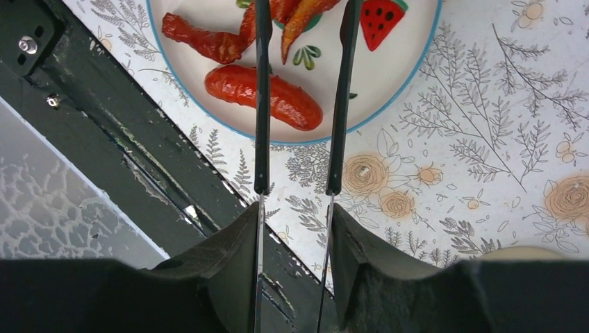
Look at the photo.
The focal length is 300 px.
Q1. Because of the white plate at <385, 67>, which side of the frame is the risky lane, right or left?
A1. right

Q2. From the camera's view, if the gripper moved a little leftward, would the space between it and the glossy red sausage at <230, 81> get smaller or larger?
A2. smaller

